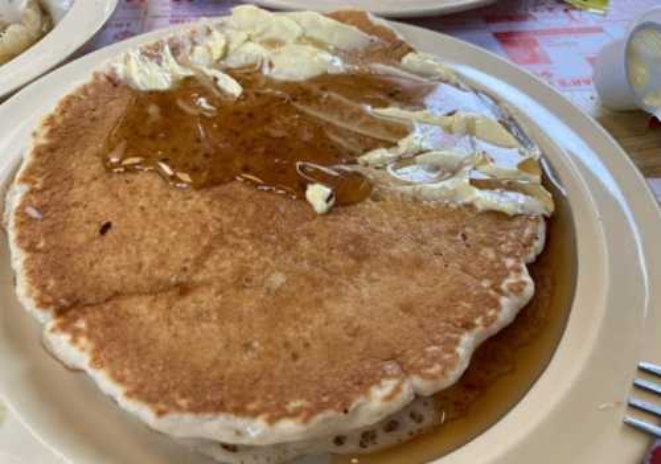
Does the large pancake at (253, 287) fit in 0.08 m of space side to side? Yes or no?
no
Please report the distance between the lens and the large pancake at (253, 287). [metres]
0.382 m
